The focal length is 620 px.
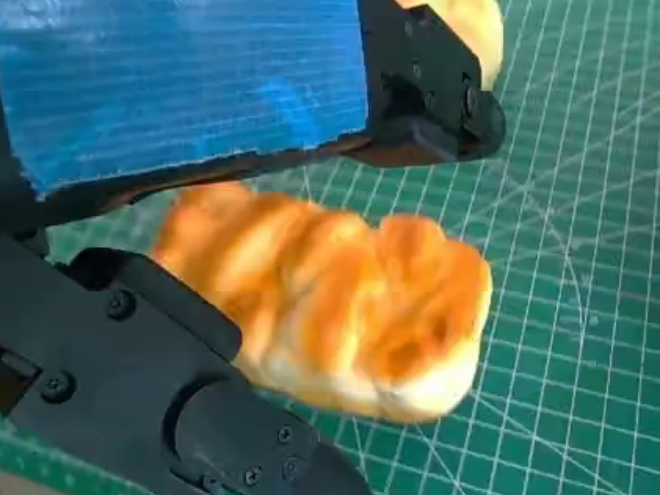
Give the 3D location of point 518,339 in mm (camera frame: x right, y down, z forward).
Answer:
(63, 31, 202)

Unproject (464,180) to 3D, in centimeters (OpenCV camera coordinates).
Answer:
(5.4, -2.7, 24.3)

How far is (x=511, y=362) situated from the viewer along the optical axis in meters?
0.20

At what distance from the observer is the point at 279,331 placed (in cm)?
17.3

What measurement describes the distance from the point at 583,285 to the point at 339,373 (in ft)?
0.33

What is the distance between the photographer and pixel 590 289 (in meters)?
0.21

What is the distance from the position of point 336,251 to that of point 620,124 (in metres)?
0.15

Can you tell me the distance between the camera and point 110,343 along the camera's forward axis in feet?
0.27

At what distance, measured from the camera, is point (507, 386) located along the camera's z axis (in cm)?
19.4

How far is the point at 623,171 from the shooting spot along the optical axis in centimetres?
23.6

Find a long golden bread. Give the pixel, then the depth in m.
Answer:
(333,306), 0.168 m

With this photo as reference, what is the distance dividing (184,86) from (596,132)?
223 mm

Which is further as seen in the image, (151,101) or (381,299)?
(381,299)

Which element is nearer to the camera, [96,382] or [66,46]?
[66,46]

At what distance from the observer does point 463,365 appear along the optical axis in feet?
0.53

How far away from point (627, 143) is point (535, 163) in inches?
1.58

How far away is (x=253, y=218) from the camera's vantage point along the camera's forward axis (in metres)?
0.18

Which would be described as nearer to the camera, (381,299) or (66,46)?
(66,46)
